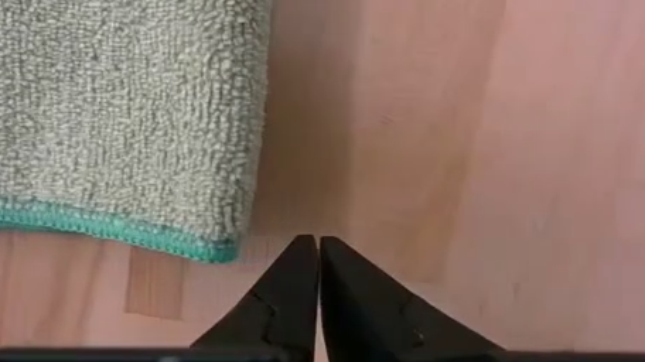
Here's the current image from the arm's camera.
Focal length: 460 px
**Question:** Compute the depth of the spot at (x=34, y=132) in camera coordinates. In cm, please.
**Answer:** Its depth is about 10.9 cm.

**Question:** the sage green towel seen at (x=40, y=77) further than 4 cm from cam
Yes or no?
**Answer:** yes

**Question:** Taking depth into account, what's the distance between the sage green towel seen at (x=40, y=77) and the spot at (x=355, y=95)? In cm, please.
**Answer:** Roughly 8.0 cm in a straight line.

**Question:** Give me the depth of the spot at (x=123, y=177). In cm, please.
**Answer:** Depth: 10.9 cm.

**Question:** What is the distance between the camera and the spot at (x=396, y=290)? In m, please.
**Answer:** It's roughly 0.077 m from the lens.

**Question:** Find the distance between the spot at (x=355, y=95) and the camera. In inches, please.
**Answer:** Close to 4.8 in.

